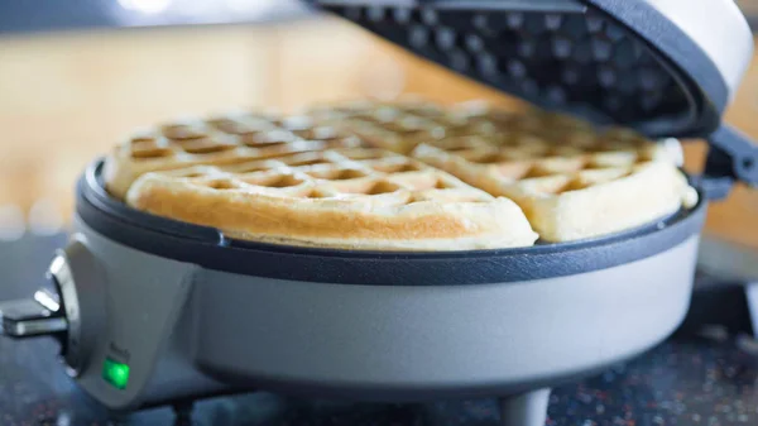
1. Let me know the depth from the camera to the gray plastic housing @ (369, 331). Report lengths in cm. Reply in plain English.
That's 45.4 cm.
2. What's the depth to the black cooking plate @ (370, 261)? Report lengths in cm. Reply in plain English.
Around 44.9 cm.
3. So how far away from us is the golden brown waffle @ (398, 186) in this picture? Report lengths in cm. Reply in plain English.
51.1 cm, roughly.
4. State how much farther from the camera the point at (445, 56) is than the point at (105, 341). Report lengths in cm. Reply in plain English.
The point at (445, 56) is 16.9 cm farther back.
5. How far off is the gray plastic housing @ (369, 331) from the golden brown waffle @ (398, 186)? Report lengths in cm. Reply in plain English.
Around 7.5 cm, point to point.
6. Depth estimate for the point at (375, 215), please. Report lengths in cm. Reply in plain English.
About 46.2 cm from the camera.
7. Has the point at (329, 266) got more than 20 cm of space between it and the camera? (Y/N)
Y
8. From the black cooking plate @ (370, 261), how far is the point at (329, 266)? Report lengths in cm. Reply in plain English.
Roughly 1.3 cm.
